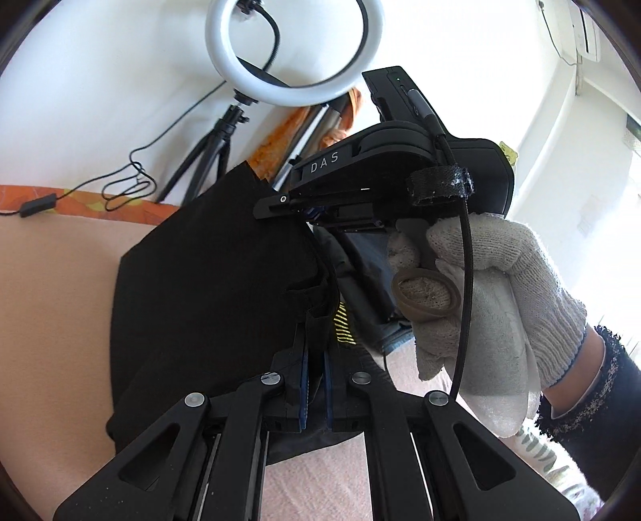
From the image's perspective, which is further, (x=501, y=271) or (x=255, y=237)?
(x=255, y=237)

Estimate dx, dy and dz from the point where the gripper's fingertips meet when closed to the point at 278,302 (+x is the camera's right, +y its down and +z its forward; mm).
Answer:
(-23, -11, 20)

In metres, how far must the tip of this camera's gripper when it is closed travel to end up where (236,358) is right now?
0.053

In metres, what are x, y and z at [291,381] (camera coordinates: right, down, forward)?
(-0.008, 0.039, 0.077)

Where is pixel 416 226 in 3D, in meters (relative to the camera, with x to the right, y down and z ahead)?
(0.057, -0.022, 0.129)

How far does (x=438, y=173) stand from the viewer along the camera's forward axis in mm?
87

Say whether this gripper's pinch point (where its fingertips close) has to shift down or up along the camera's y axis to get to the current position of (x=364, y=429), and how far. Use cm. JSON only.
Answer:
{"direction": "down", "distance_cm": 1.7}

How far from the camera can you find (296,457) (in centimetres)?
16.8

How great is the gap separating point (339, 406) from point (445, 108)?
0.732 m

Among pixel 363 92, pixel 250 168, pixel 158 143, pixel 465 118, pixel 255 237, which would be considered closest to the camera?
pixel 255 237

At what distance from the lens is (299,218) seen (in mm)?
178

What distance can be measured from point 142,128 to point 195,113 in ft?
0.285

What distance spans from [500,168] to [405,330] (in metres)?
0.314

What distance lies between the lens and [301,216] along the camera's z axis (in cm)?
17.8

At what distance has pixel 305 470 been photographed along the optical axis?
0.160 meters

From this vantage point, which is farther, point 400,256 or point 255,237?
point 255,237

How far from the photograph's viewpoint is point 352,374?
0.081 m

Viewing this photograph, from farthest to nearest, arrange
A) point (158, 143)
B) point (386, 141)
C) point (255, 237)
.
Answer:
1. point (158, 143)
2. point (255, 237)
3. point (386, 141)

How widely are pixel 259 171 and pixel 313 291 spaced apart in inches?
12.42

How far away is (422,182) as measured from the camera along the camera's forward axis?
9.2cm

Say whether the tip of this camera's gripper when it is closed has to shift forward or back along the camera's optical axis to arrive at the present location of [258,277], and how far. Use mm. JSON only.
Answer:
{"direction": "forward", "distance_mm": 32}

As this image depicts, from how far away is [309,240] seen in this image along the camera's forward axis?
0.552 feet

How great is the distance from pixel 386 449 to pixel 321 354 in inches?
2.05

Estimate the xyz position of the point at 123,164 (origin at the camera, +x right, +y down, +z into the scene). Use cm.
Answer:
(-30.1, -15.8, 27.4)

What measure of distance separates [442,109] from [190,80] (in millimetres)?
603

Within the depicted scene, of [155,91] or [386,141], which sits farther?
[155,91]

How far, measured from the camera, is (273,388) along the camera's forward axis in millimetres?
71
